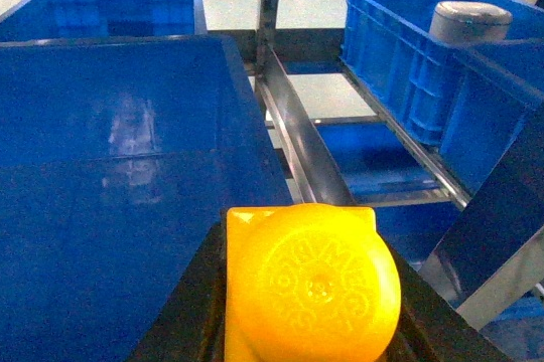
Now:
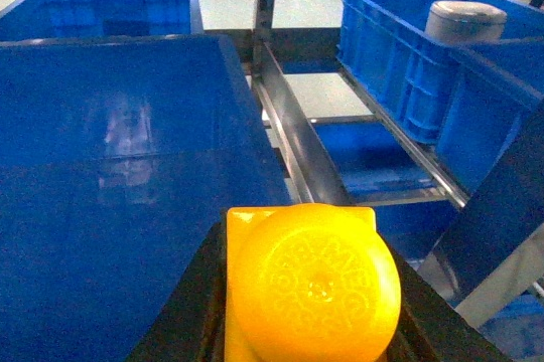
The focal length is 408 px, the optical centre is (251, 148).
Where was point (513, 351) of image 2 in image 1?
[515, 353]
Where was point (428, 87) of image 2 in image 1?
[432, 88]
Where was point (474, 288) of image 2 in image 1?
[476, 289]
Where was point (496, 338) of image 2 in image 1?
[498, 340]
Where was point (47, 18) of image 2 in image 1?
[52, 19]
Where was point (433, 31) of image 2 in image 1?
[437, 32]
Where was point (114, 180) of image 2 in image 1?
[117, 180]
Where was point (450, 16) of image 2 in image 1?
[455, 17]
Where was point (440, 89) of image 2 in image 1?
[444, 90]
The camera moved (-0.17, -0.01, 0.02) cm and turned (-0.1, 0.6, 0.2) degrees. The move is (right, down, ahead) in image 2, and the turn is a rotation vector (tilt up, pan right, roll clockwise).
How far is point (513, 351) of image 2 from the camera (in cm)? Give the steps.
Match in image 1: (515, 353)
Lens distortion: small
Without the rotation = (515, 353) rotated by (0.1, -0.6, -0.2) degrees = (509, 350)
Disparity in x = 509 - 513 = -4 px, too small to triangulate
Estimated depth ~ 38.2 cm
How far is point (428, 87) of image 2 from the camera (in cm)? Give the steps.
Match in image 1: (432, 88)
Lens distortion: small
Without the rotation = (432, 88) rotated by (0.1, -0.6, -0.2) degrees = (427, 87)
Disparity in x = 427 - 428 = -1 px, too small to triangulate
Estimated depth ~ 61.3 cm
